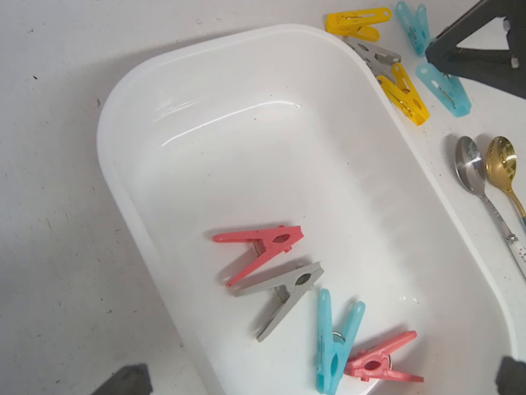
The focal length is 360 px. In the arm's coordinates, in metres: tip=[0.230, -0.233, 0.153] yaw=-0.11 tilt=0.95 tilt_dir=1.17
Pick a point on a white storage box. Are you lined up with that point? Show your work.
White storage box: pixel (113, 153)
Going straight down, the gripper lands at: (210, 348)
Gap right in the image ≈ -0.066 m
Gap up in the image ≈ 0.085 m
Image right, in the arm's axes = (cos(yaw), sin(yaw)) = (cos(-0.11), sin(-0.11)) = (0.994, -0.110)
Image up, in the arm's axes = (-sin(yaw), cos(yaw)) = (0.110, 0.994)
Move = gap right * image right + gap up * image up = -0.066 * (0.994, -0.110) + 0.085 * (0.110, 0.994) = (-0.056, 0.092) m
Target = tip + move = (0.230, -0.233) + (-0.056, 0.092) = (0.174, -0.141) m
Length of the move = sqrt((-0.056)^2 + 0.092^2) = 0.108 m
Lined up (within 0.02 m)? 0.108 >= 0.02, so no
